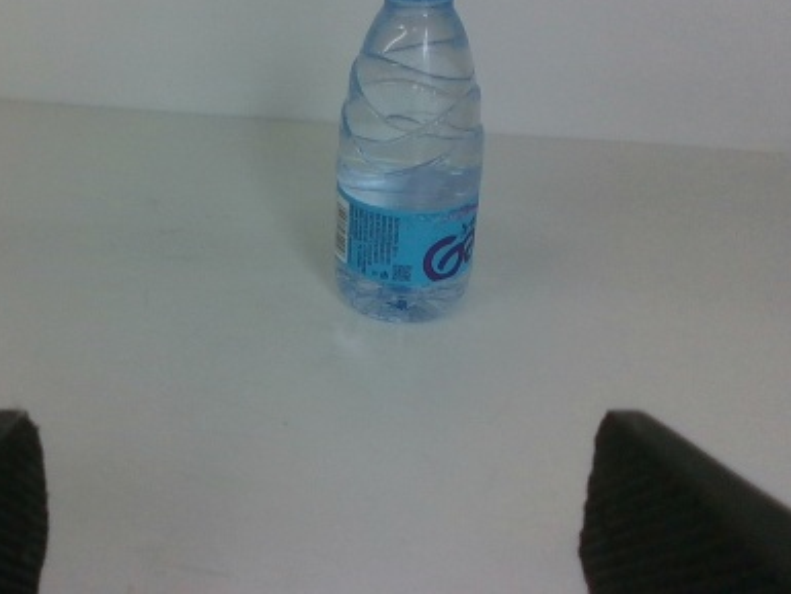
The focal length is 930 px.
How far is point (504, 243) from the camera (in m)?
0.500
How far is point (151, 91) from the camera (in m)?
0.664
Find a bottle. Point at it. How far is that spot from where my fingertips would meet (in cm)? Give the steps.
Where the fingertips would meet: at (323, 472), depth ≈ 11.9 cm
Bottle: at (409, 114), depth ≈ 38.0 cm
Forward = object depth - fingertip depth = 38.0 - 11.9 = 26.1 cm
Right of the fingertips ≈ 5.0 cm
Down from the fingertips ≈ -7.7 cm
Distance = √(forward² + right² + down²) = √(26.1² + 5.0² + (-7.7)²) = 27.7 cm
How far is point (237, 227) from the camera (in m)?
0.517
